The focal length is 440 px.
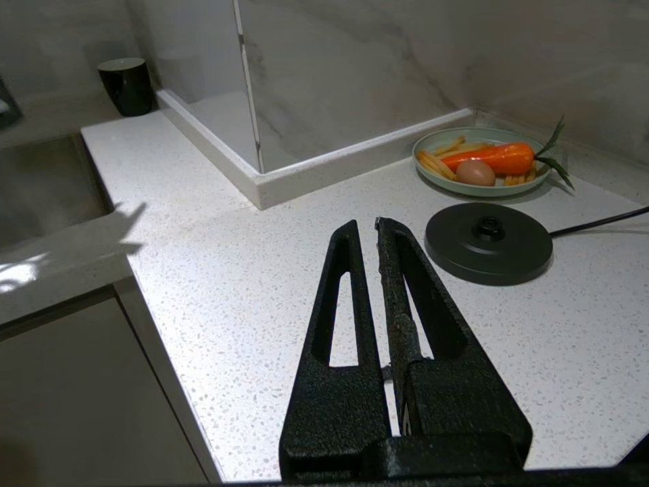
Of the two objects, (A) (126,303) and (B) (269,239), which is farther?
(A) (126,303)

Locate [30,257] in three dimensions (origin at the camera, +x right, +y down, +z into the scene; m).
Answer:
(-0.359, 0.017, 0.542)

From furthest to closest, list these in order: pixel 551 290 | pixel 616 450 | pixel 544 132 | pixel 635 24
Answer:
pixel 544 132 → pixel 635 24 → pixel 551 290 → pixel 616 450

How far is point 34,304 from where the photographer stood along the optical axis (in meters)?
0.518

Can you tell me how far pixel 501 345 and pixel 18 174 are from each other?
0.937 metres

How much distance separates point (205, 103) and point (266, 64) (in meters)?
0.202

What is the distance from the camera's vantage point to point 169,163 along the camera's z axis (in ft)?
2.404

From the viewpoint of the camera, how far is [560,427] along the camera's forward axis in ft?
1.061

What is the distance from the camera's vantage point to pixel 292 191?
2.007 feet

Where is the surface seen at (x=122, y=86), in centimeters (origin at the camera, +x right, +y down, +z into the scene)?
(-40.0, -31.0, 87.5)

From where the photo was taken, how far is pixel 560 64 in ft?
1.939

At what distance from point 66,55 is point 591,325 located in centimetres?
105.2

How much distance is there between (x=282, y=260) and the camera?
50.9 centimetres

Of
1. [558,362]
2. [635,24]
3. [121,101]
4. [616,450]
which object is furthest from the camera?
[121,101]

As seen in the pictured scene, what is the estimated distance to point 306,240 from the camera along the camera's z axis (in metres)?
0.537

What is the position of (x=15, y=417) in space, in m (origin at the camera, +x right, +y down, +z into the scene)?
(-0.414, 0.233, 0.593)

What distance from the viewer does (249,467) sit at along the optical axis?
31.9 centimetres

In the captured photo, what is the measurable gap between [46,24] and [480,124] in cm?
85.9

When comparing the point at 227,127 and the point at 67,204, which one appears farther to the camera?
the point at 67,204

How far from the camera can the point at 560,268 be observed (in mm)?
463

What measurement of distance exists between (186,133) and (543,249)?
2.060 feet

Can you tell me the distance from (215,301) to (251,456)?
7.02 inches

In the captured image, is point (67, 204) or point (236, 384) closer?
point (236, 384)
